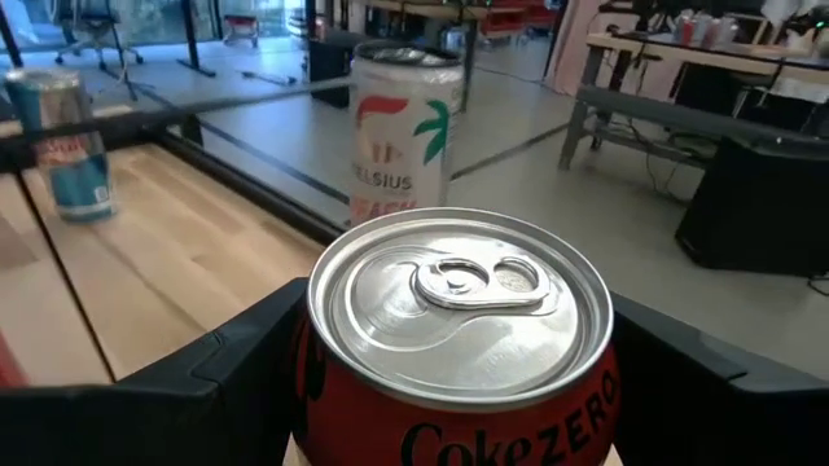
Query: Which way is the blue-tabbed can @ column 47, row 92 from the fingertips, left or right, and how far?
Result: Left: 31.8 centimeters.
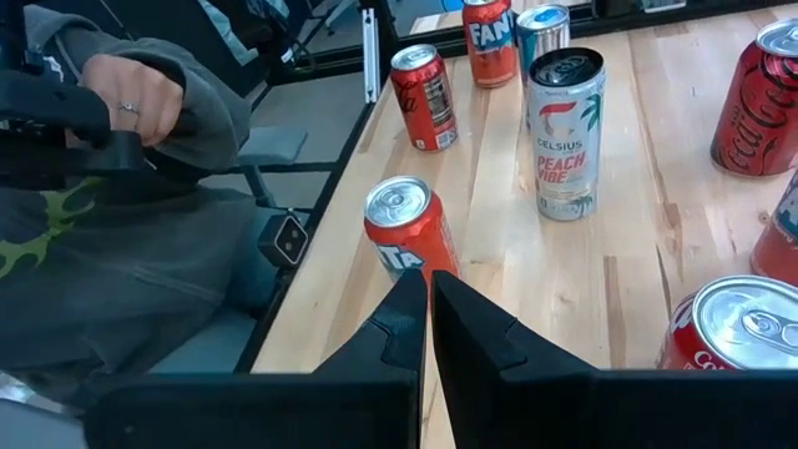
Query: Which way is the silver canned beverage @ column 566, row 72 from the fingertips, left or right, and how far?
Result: Right: 11.9 centimeters.
